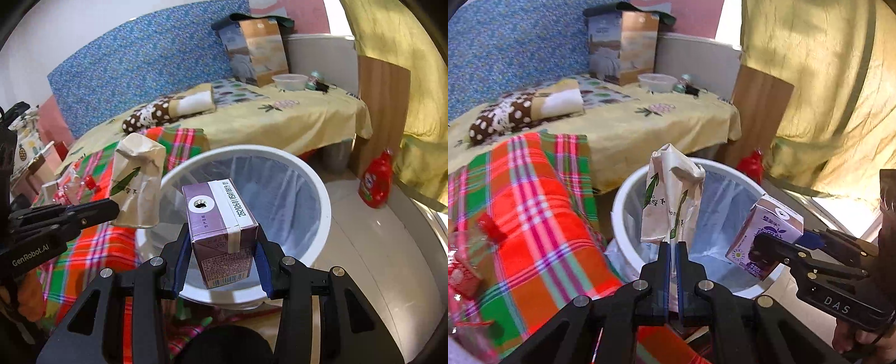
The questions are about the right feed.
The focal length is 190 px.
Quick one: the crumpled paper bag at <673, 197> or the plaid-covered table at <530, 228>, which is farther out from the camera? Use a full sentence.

Depth comparison of the plaid-covered table at <530, 228> and the crumpled paper bag at <673, 197>: the farther is the plaid-covered table.

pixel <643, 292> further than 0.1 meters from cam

Nope.

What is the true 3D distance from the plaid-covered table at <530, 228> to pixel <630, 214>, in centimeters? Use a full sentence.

A string stretched from the plaid-covered table at <530, 228> to pixel <630, 214> would measure 13.9 centimeters.

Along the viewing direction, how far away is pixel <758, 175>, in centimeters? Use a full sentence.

In this image, the depth of pixel <758, 175> is roughly 95.6 centimeters.

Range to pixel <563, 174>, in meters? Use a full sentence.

Seen from the camera, pixel <563, 174> lies at a depth of 0.376 meters.

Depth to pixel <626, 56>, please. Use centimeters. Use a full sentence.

Relative to the camera, pixel <626, 56> sits at a depth of 94.5 centimeters.

